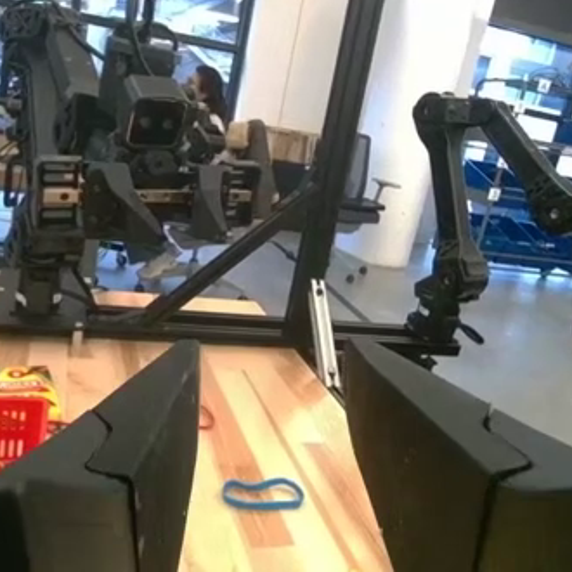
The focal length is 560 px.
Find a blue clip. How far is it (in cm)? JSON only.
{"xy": [260, 505], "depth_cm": 47.3}
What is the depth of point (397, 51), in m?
4.077
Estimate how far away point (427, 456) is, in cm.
7.2
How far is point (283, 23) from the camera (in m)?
4.015
